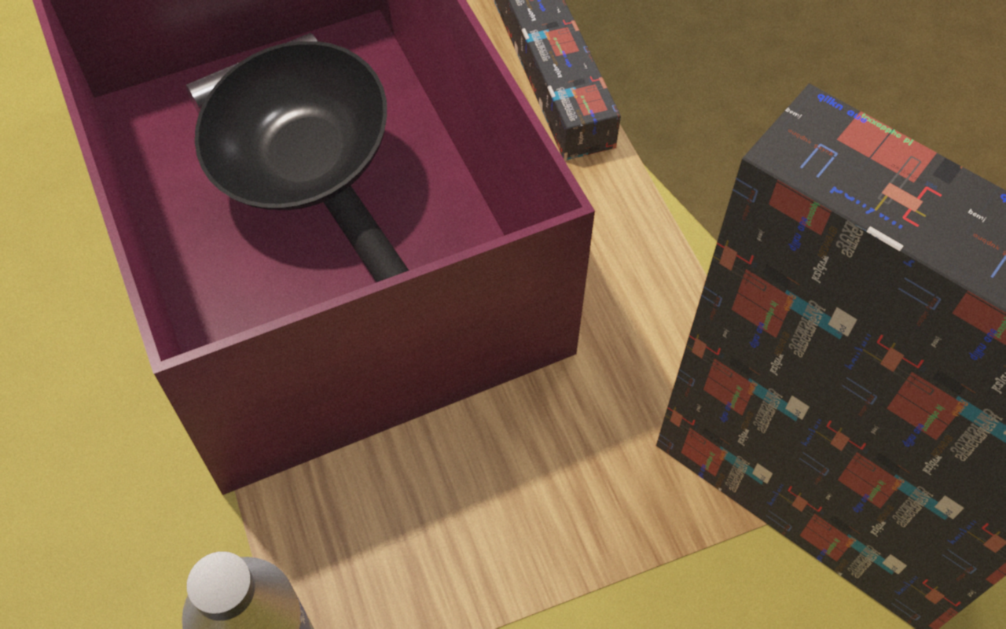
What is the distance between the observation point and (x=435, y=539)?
2.320 feet

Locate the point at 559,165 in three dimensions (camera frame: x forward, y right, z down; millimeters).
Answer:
(650, 34, -88)

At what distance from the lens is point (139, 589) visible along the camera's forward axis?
2.265 ft

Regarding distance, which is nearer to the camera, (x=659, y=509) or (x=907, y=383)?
(x=907, y=383)

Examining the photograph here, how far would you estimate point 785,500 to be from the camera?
2.211 ft

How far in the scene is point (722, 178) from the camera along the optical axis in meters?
1.981

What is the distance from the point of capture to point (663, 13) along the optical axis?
219.6 cm

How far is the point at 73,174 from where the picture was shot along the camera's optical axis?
2.823 ft

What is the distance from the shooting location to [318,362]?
2.095 feet

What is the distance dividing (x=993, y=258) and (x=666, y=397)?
1.082 feet

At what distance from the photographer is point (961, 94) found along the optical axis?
6.854 feet

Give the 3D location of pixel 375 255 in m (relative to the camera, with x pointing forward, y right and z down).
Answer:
(0.788, -0.092, -0.042)

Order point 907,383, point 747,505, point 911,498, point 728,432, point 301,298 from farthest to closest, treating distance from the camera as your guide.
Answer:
point 301,298 → point 747,505 → point 728,432 → point 911,498 → point 907,383

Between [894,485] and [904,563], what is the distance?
7.6 centimetres

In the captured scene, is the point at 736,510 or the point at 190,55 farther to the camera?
the point at 190,55

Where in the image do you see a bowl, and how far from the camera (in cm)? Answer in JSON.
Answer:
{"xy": [291, 126], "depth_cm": 84.0}

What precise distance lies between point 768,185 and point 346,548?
0.372 meters

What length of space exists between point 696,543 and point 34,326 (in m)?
0.489
